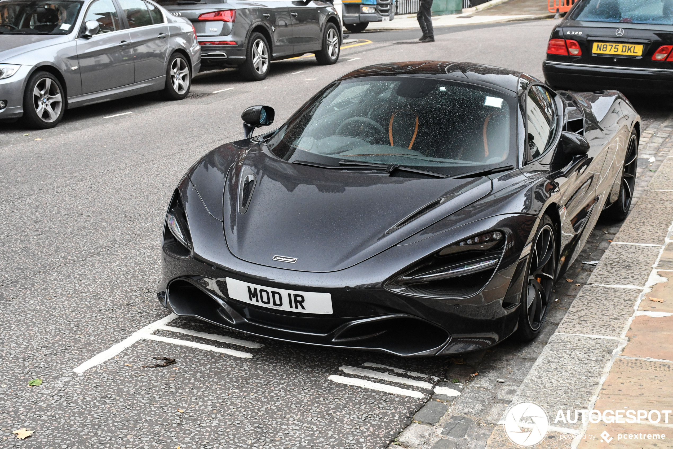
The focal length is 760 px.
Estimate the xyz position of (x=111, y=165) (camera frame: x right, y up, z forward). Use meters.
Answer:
(-2.20, 0.58, 7.51)

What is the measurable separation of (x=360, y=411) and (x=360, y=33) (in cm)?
2185

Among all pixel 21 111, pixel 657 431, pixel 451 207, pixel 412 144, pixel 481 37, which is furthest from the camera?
pixel 481 37

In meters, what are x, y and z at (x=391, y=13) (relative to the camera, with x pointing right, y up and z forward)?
(1.88, 7.19, 26.03)

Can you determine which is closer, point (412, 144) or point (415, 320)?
point (415, 320)

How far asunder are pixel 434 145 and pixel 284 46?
1021 cm

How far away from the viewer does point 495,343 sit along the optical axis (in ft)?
11.5

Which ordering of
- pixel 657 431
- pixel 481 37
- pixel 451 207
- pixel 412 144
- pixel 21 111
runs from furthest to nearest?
1. pixel 481 37
2. pixel 21 111
3. pixel 412 144
4. pixel 451 207
5. pixel 657 431

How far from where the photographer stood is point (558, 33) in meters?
9.80

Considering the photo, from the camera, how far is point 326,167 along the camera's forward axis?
418 cm

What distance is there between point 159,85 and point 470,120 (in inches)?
306

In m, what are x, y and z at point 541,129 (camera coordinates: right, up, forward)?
(1.22, 0.57, 4.56)

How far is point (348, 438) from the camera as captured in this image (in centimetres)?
299

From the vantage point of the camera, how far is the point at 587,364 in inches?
140

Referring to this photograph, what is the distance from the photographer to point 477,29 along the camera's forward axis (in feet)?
73.6

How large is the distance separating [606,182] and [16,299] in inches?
150

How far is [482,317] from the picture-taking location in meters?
3.41

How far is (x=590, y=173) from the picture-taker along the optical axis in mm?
4754

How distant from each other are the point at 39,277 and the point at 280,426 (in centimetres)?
228

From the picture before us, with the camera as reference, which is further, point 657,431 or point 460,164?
point 460,164

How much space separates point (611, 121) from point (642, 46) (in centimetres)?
420

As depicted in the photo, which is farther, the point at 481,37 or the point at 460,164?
the point at 481,37

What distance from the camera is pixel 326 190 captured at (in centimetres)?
387
